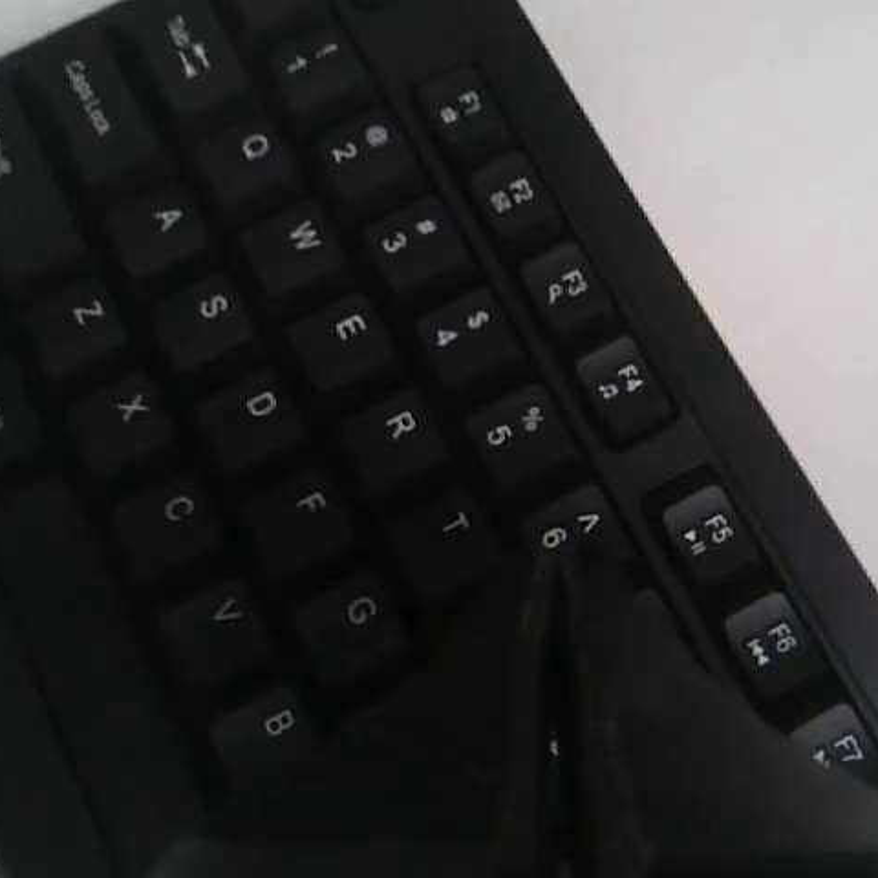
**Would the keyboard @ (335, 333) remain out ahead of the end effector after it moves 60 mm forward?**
no

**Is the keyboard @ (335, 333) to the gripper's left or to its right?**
My answer: left.

